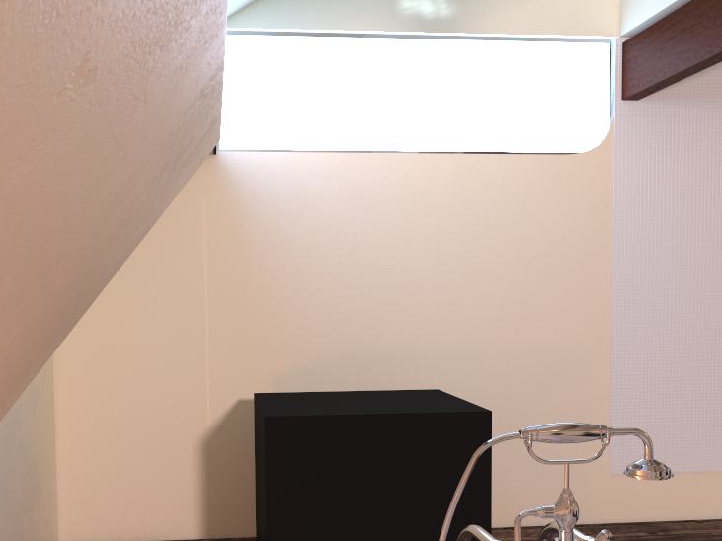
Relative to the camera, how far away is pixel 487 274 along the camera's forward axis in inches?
178

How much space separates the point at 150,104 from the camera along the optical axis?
1022 millimetres

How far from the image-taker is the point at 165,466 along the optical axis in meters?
4.22

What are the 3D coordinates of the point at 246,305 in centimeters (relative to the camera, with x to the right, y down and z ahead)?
(-57, 17, 430)

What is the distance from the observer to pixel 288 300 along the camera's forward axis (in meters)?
4.33

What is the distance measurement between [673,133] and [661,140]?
0.24 ft

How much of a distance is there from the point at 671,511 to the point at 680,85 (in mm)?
2234

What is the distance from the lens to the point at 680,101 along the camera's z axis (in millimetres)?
4727

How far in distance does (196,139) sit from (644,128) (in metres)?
3.61

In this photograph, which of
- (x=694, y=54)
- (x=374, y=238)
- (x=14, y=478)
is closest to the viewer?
(x=14, y=478)

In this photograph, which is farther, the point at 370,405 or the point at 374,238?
the point at 374,238

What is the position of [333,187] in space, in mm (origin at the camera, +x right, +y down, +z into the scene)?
(-140, -412, 4401)

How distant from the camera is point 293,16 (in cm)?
443

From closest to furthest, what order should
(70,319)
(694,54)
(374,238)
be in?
(70,319) < (694,54) < (374,238)

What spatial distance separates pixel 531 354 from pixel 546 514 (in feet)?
10.7

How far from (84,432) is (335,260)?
150cm

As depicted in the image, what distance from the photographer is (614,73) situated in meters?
4.70

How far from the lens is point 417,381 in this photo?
14.6ft

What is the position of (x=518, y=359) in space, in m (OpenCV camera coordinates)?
(0.80, 0.46, 4.53)

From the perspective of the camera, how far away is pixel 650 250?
466 centimetres

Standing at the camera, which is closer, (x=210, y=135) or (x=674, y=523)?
(x=210, y=135)

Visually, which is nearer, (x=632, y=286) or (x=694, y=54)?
(x=694, y=54)

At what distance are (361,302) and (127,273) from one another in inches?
45.5
